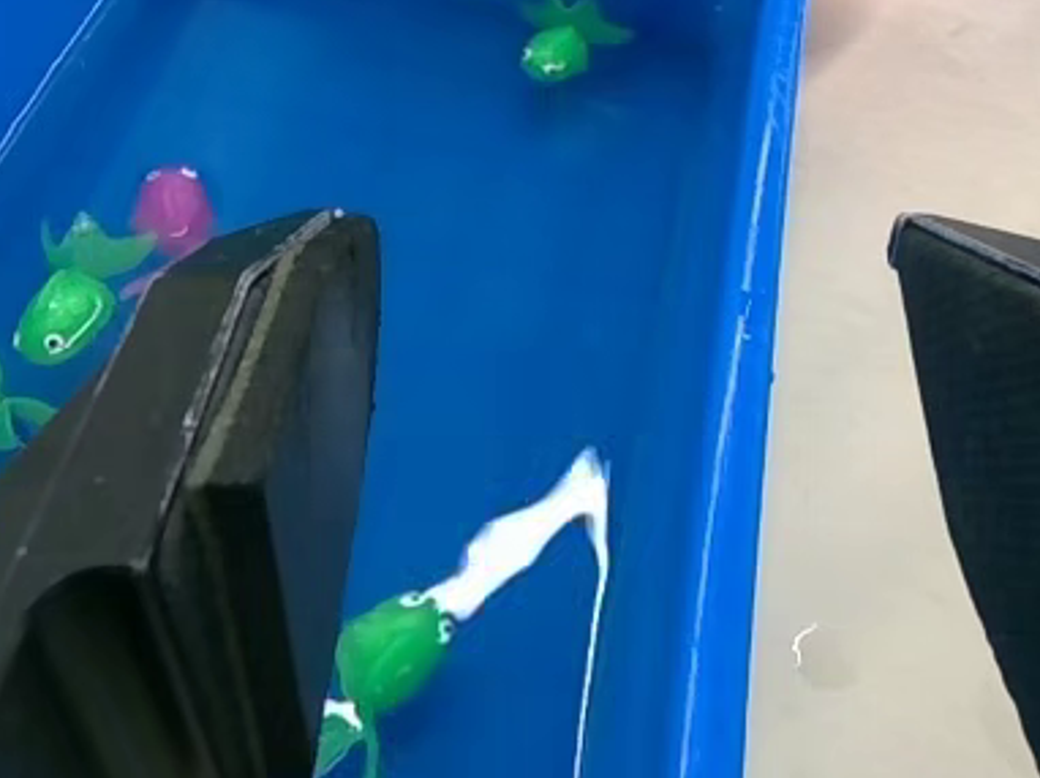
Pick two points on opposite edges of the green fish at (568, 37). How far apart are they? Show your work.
Actual size ≈ 2.2 cm
Opposite edges: (545, 1), (586, 65)
Size in the image = √((586 - 545)² + (65 - 1)²) = 76 px
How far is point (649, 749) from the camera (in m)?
0.133
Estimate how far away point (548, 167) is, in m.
0.271
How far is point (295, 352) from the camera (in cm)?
6.5
